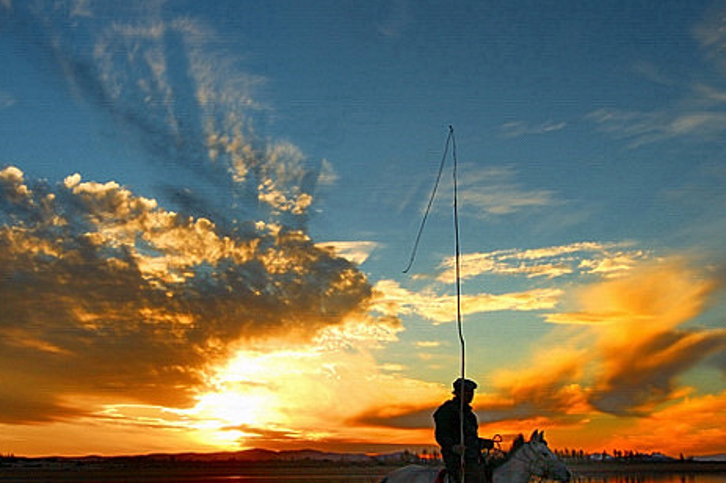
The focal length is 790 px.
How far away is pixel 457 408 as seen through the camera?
13.5m

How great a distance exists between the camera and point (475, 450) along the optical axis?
13241 mm

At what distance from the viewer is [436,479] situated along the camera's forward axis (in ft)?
43.5

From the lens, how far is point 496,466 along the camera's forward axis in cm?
1362

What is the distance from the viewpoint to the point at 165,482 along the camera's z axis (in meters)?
74.5
